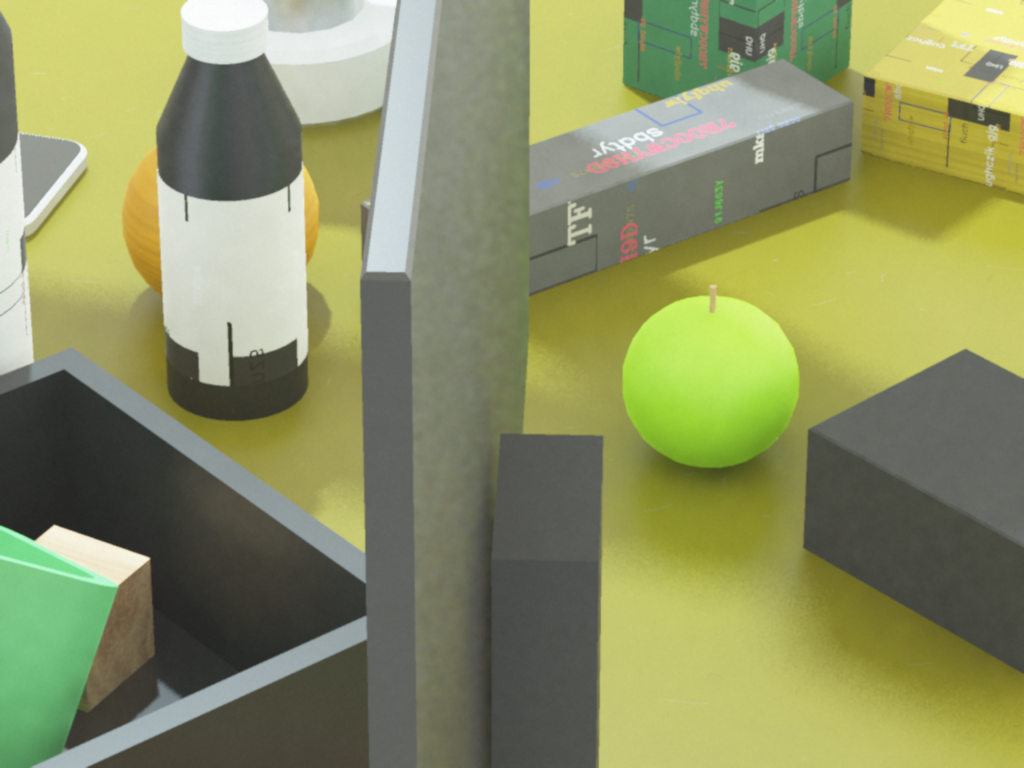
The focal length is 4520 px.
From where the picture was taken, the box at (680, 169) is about 1.73 m away.
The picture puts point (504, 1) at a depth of 1.11 m.
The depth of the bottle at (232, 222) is 1.59 m.
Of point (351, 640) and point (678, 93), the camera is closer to point (351, 640).
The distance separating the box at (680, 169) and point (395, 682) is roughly 0.99 m.
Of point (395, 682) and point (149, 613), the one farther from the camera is point (149, 613).
